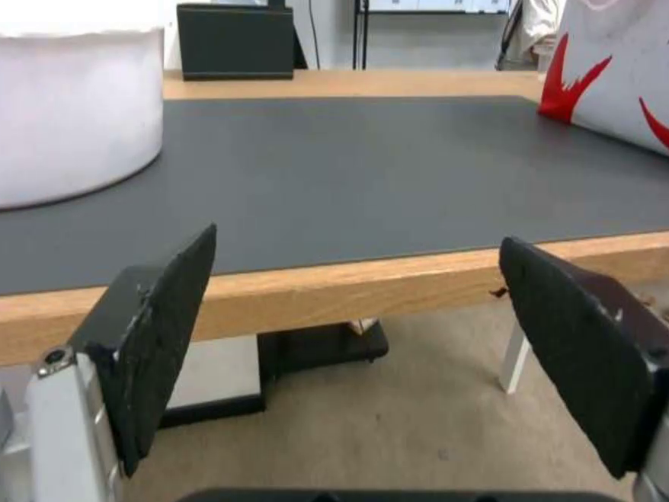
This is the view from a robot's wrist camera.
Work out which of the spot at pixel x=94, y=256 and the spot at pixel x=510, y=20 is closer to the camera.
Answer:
The spot at pixel x=94, y=256.
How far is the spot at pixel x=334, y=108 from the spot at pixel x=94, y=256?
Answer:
Roughly 38.0cm.
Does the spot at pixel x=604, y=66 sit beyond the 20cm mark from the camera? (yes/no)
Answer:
Yes.
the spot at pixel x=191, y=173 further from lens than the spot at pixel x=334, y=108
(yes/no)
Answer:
No.
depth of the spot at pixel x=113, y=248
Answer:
Roughly 24.7cm.
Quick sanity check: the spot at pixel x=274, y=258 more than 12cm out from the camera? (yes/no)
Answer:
Yes.
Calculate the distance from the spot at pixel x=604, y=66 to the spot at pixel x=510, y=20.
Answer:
Roughly 208.0cm.
